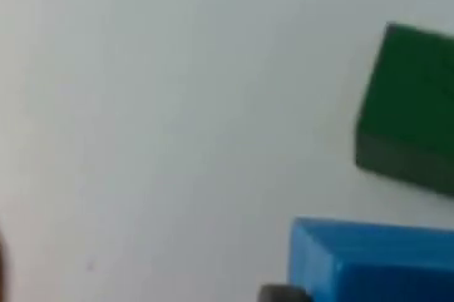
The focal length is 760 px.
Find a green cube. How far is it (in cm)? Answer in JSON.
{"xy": [429, 108], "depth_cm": 30.9}
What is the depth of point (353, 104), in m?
0.369
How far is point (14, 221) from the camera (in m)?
0.385
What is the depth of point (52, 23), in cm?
41.9
